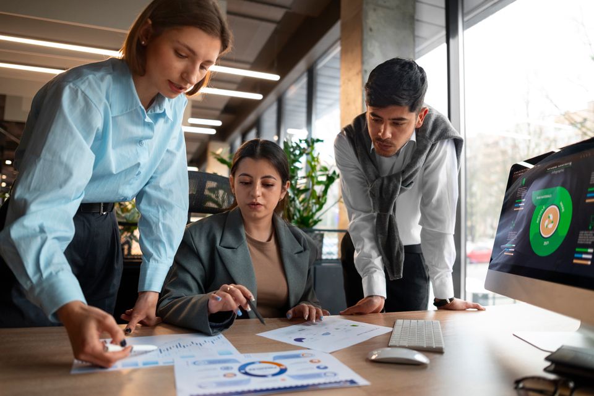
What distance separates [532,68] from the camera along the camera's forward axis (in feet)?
8.54

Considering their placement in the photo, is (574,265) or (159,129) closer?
(574,265)

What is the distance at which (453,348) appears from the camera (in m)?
0.94

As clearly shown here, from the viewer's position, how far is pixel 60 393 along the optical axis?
2.06 ft

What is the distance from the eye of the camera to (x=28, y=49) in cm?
459

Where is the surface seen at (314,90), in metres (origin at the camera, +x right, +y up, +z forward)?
(0.21, 1.35, 5.73)

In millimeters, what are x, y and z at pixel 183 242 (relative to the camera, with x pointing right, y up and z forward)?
(-332, -130, 1335)

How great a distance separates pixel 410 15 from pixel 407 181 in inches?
110

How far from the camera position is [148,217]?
114cm

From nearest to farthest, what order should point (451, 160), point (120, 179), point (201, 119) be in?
point (120, 179) → point (451, 160) → point (201, 119)

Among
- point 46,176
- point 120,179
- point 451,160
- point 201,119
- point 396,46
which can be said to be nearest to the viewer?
point 46,176

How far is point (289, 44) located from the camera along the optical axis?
601 cm

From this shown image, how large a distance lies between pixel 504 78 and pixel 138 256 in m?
2.38

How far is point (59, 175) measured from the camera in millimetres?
778

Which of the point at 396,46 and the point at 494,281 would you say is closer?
the point at 494,281

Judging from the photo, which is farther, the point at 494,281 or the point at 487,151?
the point at 487,151

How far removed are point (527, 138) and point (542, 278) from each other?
76.3 inches

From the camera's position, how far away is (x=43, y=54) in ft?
15.5

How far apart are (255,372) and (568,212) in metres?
0.69

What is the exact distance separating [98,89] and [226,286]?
1.61 feet

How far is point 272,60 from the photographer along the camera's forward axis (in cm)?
654

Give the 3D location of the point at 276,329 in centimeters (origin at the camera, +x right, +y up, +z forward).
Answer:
(-5, -30, 106)

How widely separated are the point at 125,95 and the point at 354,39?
3.24 metres
